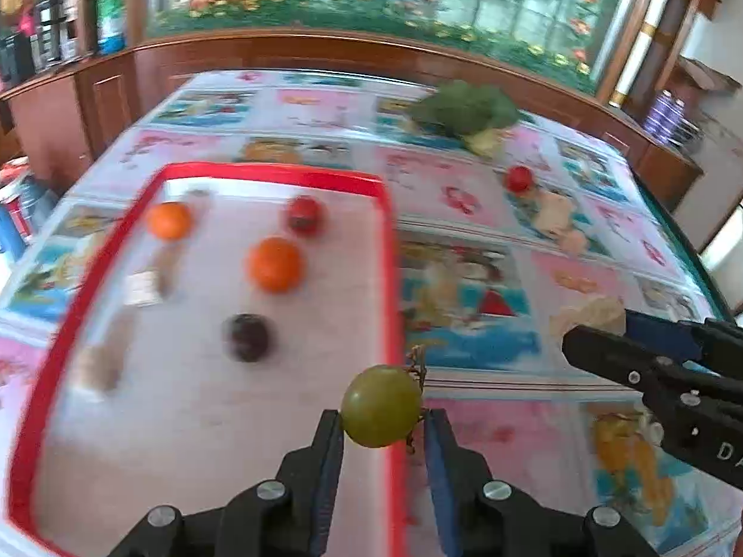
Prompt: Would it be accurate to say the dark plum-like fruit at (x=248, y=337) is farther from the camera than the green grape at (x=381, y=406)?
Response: yes

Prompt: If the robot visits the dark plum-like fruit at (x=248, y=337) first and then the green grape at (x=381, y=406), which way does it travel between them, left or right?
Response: right

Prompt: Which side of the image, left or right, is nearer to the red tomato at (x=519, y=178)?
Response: right

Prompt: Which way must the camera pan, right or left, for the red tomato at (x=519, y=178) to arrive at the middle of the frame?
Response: right

